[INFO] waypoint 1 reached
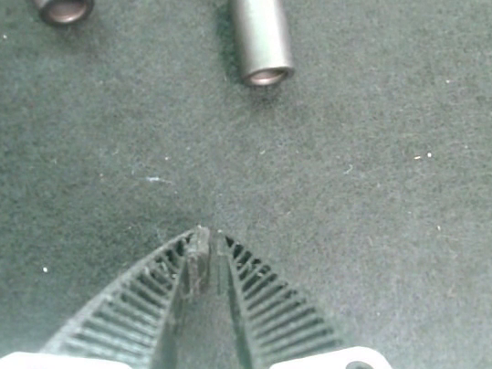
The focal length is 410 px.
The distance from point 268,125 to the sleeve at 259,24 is 34 mm.
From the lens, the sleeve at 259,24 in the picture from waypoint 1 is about 134 mm away.
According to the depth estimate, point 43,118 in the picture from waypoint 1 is 141 mm from the camera.
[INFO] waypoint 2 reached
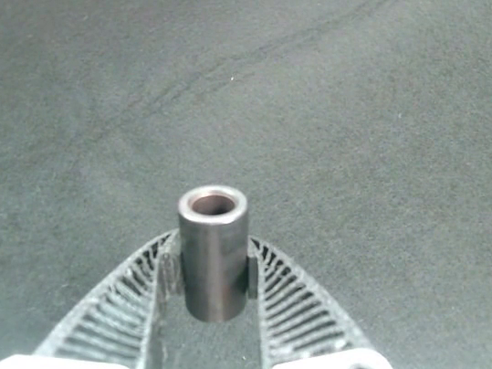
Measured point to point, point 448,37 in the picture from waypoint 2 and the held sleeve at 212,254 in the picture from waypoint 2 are 243 mm apart.
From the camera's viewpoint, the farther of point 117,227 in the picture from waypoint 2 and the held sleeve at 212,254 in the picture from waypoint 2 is point 117,227 in the picture from waypoint 2.
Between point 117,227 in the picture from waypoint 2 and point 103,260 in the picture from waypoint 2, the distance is 17 mm.
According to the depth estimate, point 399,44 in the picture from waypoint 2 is 269 mm from the camera.
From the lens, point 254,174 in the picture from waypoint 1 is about 144 mm away.
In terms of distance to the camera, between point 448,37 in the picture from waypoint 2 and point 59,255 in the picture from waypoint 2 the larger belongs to point 448,37 in the picture from waypoint 2.
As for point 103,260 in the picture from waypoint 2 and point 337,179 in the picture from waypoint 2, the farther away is point 337,179 in the picture from waypoint 2.
